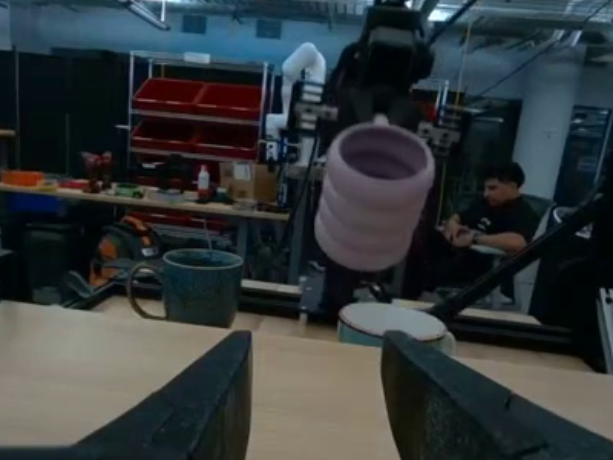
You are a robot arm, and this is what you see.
The distance of the teal-sided mug at (196, 273) from the ribbed lavender mug at (377, 183) is about 30.3cm.
The span of the ribbed lavender mug at (377, 183) along its longest direction is 12.5cm.
The teal-sided mug at (196, 273) appears at a camera distance of 61.5cm.
For the ribbed lavender mug at (377, 183), the width is 8.1cm.
